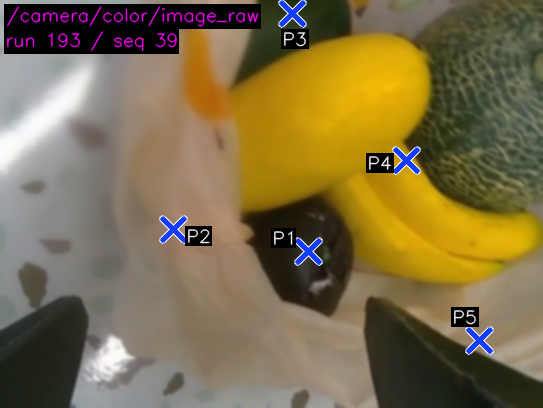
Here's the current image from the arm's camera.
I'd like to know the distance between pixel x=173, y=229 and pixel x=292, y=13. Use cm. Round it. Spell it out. thirteen centimetres
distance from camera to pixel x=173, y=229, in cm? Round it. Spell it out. sixteen centimetres
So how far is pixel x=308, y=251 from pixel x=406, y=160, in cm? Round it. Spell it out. seven centimetres
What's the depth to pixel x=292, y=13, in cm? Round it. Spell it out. twenty-four centimetres
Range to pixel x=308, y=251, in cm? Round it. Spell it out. twenty-four centimetres
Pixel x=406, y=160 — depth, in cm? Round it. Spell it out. twenty-six centimetres
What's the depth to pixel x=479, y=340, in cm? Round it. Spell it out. twenty-seven centimetres
